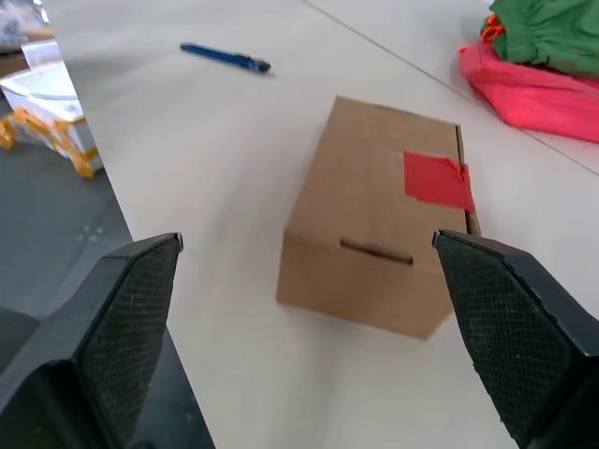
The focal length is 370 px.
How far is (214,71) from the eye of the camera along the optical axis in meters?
0.432

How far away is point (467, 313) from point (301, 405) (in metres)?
0.118

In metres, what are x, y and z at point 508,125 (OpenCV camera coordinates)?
(0.242, -0.107, 0.406)

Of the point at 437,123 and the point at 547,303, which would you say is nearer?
the point at 547,303

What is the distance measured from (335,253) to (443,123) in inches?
6.27

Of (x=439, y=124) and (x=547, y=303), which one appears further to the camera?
(x=439, y=124)

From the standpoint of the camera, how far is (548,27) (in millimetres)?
461

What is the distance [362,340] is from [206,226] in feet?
0.423

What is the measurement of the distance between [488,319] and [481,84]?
426 mm

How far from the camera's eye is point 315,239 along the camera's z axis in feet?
0.566

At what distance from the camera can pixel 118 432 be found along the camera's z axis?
6.4cm

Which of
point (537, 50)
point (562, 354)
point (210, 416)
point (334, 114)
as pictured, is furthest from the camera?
point (537, 50)

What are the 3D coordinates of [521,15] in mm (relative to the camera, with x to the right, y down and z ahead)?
(307, -274, 484)

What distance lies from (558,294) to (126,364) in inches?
3.07

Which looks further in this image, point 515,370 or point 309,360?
point 309,360

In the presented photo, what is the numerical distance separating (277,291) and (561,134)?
1.256ft

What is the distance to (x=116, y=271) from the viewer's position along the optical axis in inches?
2.73

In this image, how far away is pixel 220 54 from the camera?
0.446m

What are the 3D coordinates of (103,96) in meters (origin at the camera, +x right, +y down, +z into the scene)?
(-0.188, -0.127, 0.374)

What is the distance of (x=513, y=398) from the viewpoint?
69mm

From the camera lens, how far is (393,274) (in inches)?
6.75

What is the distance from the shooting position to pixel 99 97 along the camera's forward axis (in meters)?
0.372

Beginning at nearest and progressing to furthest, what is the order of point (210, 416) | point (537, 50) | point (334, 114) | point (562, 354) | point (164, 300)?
point (562, 354)
point (164, 300)
point (210, 416)
point (334, 114)
point (537, 50)
